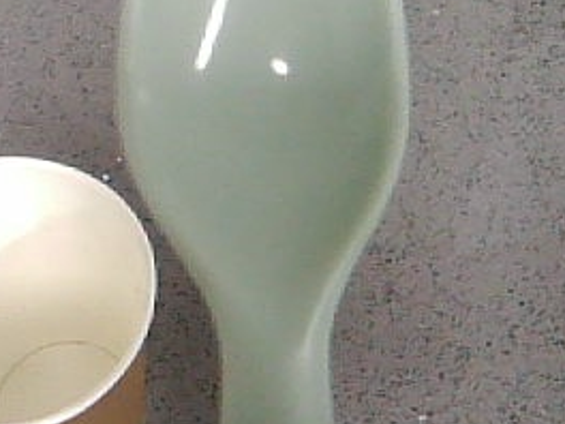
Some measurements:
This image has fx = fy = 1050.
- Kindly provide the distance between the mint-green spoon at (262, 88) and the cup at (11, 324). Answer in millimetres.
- 270 millimeters
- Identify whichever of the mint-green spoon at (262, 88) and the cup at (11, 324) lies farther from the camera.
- the cup
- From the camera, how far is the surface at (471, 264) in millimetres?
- 455 millimeters
